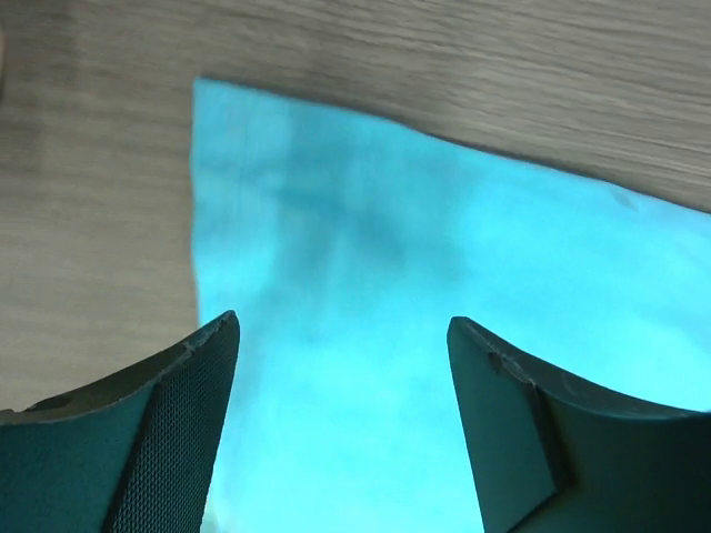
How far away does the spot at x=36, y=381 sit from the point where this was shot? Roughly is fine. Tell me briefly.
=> About 21 centimetres.
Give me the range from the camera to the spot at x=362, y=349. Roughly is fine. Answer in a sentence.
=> It's about 22 centimetres away.
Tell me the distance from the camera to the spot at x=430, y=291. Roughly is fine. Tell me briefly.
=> 21 centimetres or so.
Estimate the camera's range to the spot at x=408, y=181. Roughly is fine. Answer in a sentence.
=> It's roughly 19 centimetres from the lens.
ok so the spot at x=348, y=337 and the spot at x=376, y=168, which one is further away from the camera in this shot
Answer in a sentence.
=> That would be the spot at x=348, y=337.
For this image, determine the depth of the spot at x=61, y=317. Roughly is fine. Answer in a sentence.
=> It's 20 centimetres away.
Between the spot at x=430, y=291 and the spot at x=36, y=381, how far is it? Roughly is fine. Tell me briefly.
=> Close to 20 centimetres.
